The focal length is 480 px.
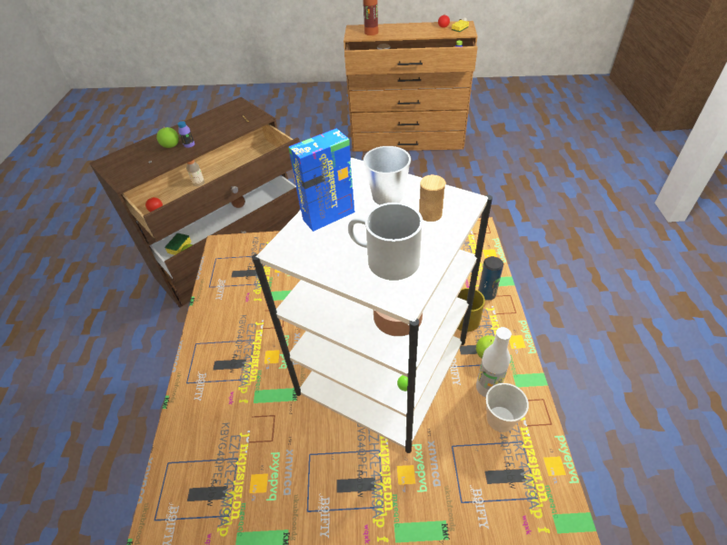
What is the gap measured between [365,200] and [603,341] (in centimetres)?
157.4

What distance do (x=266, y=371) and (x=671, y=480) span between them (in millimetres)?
1451

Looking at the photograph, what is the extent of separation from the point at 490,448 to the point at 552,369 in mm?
1008

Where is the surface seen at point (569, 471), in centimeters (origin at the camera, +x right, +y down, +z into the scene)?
(44.7, 43.3, 103.9)

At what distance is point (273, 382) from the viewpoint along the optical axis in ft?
4.013

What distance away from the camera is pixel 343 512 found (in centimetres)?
100.7

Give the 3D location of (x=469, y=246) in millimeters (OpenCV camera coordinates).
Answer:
(335, -82, 1514)

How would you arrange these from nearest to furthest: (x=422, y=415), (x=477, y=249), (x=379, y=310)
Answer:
1. (x=379, y=310)
2. (x=477, y=249)
3. (x=422, y=415)

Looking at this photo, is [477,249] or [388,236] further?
[477,249]

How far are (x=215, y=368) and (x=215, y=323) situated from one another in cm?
14.9

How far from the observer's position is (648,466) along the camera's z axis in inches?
66.42

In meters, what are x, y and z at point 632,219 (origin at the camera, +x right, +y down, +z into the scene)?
(1.426, -0.281, 2.532)

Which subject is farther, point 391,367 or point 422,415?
point 422,415

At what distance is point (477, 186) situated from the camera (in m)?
2.783

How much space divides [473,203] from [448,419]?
531 mm

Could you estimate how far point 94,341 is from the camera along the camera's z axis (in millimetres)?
2178

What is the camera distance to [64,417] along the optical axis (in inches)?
76.00

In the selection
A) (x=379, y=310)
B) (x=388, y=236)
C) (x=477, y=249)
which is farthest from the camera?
(x=477, y=249)

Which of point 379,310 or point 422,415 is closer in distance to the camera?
point 379,310

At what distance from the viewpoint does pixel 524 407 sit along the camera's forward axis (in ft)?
3.497

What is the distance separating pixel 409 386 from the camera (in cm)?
85.9

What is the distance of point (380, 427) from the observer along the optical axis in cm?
111.5

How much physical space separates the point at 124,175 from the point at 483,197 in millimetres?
1503
